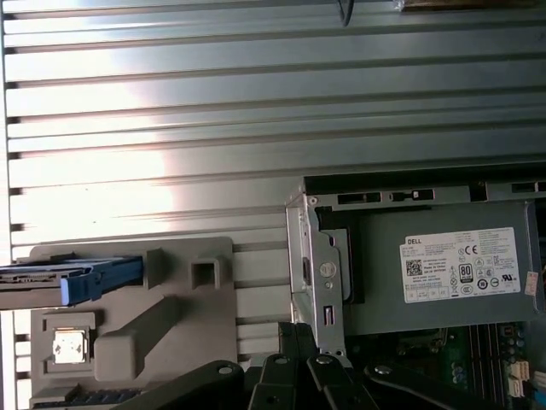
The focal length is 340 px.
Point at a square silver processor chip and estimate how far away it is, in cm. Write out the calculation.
Position in the image: (69, 342)
Opposite edges: (69, 329), (69, 363)
Size in the image = 363 − 329 = 34 px
True size ≈ 3.5 cm
Distance = focal length × true size / size in the image = 340 × 3.5 / 34 = 35.0 cm
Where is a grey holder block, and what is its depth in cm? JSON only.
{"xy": [122, 349], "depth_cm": 22.1}
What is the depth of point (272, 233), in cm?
37.4
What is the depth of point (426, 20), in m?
0.39
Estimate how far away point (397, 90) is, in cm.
38.7
